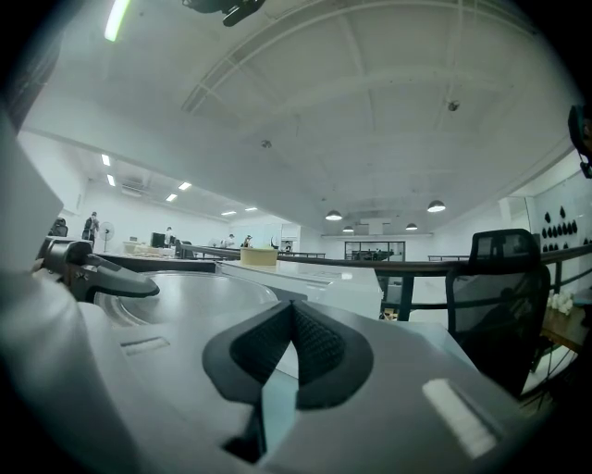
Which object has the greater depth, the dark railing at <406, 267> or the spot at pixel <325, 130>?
the spot at pixel <325, 130>
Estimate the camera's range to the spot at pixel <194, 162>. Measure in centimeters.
223.3 centimeters
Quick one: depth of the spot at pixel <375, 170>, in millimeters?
3361 millimeters
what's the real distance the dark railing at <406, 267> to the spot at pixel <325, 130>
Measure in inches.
120.0 inches
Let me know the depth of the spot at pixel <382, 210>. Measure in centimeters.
513.0 centimeters
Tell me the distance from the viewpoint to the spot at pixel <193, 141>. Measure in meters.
2.094 meters
